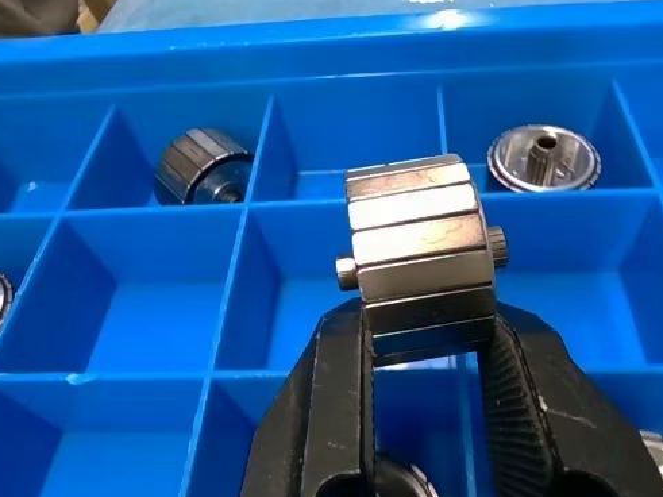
| the metal roller at <417, 246> camera distance | 9 cm |
| the spot at pixel <80, 73> range from camera | 16 cm |
| the spot at pixel <424, 64> z-depth | 15 cm |
